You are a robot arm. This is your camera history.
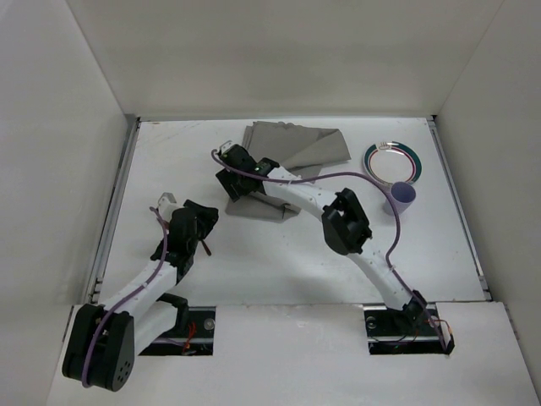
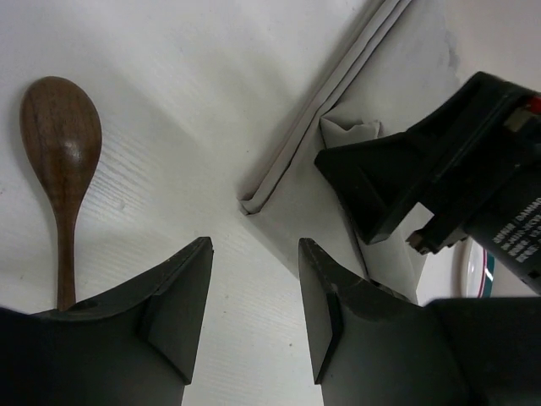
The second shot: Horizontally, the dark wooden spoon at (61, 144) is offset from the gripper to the left.
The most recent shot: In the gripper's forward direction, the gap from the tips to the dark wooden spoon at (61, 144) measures 26 millimeters.
